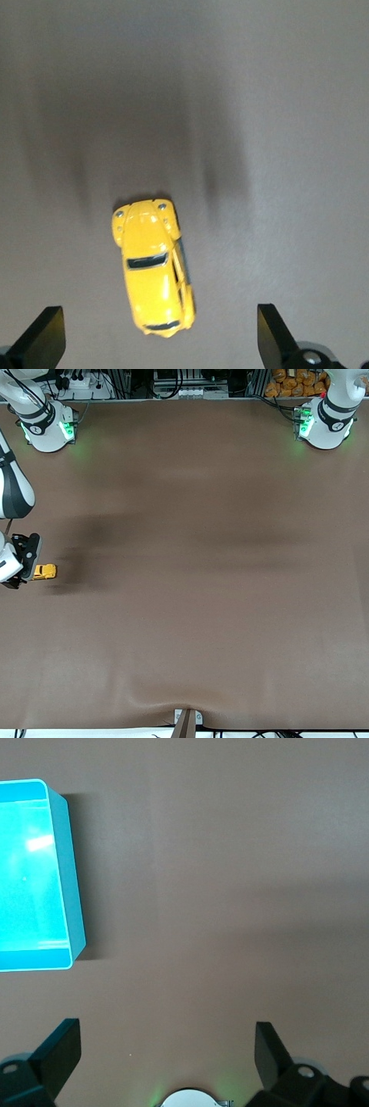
<question>Relative to the camera, is the yellow beetle car at <152, 268> nearer than the surface at <109, 291>?
A) No
B) Yes</question>
<answer>B) Yes</answer>
<question>Roughly how far is the surface at <16, 277> from the yellow beetle car at <152, 268> in the actual scene?
A) 12.1 centimeters
B) 6.0 centimeters</question>
<answer>A) 12.1 centimeters</answer>
<question>how far away is the surface at <27, 230> from the camera in this shot
A) 15.3 centimeters
B) 24.9 centimeters</question>
<answer>B) 24.9 centimeters</answer>
<question>please estimate depth for the surface at <16, 277>
A) 25.5 centimeters
B) 9.5 centimeters
C) 15.6 centimeters
D) 5.8 centimeters</question>
<answer>A) 25.5 centimeters</answer>
<question>What's the depth of the surface at <127, 119> in this frame?
A) 89.3 centimeters
B) 23.4 centimeters
C) 12.0 centimeters
D) 45.7 centimeters</question>
<answer>B) 23.4 centimeters</answer>
<question>Length of the straight line joining the surface at <27, 230> and the surface at <124, 296>?
A) 3.0 centimeters
B) 5.2 centimeters
C) 9.0 centimeters
D) 1.7 centimeters</question>
<answer>C) 9.0 centimeters</answer>
